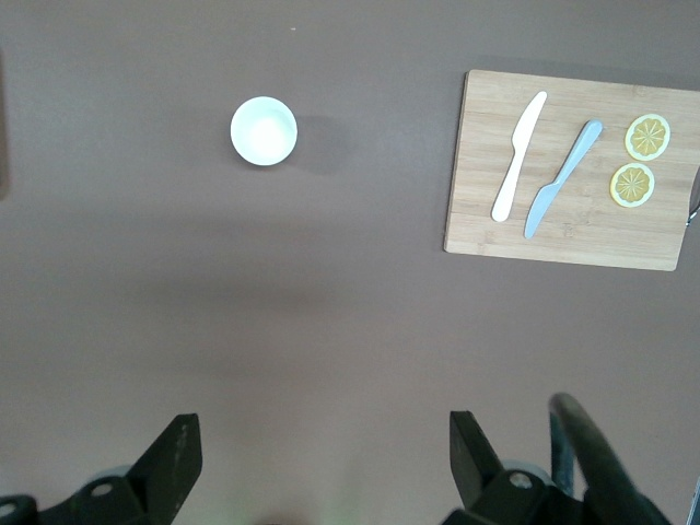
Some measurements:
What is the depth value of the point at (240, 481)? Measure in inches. 26.5 in
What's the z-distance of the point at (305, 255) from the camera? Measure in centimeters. 59.4 cm
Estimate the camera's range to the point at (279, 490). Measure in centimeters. 67.8 cm
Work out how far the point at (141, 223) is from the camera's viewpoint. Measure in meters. 0.583 m
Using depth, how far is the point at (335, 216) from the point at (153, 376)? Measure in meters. 0.366 m
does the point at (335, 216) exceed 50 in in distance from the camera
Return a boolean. False
